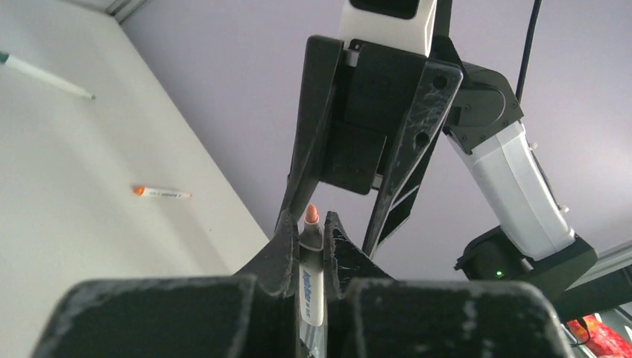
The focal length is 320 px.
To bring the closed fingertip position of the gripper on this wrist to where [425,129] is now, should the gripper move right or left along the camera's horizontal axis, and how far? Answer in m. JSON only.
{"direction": "right", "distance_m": 0.061}

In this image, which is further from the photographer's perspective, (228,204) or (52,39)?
(228,204)

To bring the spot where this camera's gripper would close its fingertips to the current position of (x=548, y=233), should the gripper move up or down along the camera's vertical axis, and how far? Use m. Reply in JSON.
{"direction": "down", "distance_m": 0.040}

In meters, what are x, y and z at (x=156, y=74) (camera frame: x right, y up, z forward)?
(-0.362, 0.238, 0.713)

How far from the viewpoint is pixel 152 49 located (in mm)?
702

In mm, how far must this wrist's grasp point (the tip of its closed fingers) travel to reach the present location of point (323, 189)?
606

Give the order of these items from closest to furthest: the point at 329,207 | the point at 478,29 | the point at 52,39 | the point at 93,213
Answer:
the point at 93,213 → the point at 52,39 → the point at 478,29 → the point at 329,207

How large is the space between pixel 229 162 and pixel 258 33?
11.48 inches

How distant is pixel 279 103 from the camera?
0.710m

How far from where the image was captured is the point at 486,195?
336 millimetres

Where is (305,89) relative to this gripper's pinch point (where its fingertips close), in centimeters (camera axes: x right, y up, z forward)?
(-0.5, 7.1, 3.9)

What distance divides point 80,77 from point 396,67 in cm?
50.1

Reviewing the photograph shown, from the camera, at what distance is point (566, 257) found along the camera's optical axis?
1.142ft

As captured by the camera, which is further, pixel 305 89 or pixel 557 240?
pixel 557 240

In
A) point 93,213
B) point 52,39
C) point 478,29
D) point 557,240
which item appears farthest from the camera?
point 478,29

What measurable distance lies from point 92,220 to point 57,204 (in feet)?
0.126

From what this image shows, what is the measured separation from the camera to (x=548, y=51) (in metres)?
0.626

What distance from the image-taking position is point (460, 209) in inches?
28.81

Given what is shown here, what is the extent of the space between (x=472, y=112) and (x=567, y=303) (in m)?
0.862

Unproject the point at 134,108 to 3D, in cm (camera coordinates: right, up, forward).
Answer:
(-31.6, 12.4, 54.8)

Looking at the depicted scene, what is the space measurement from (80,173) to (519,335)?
0.473 meters

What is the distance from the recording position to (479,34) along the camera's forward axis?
63.2cm

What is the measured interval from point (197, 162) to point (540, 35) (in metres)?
0.719

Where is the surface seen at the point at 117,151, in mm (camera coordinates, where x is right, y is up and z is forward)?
(-290, 41, 461)

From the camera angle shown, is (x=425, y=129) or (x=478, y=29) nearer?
(x=425, y=129)

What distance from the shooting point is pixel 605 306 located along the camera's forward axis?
826mm

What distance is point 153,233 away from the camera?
1.444 ft
